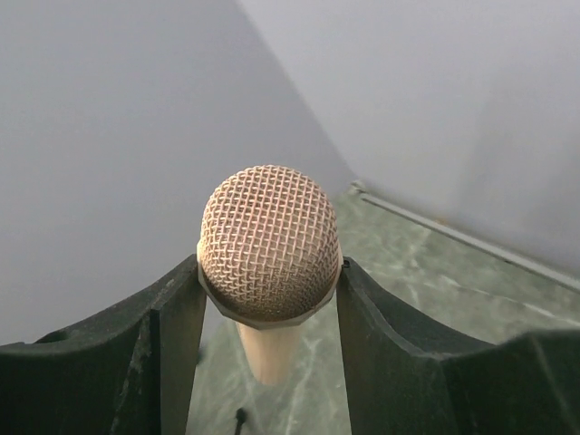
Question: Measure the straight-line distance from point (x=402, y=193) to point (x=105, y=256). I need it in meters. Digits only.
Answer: 0.492

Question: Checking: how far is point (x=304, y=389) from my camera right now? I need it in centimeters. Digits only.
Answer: 55.8

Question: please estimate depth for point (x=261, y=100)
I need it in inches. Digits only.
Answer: 24.8

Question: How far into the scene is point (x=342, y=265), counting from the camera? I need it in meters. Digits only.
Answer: 0.131

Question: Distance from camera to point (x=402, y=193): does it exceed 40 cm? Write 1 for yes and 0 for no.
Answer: 1

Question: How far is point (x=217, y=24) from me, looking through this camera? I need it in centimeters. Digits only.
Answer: 55.8

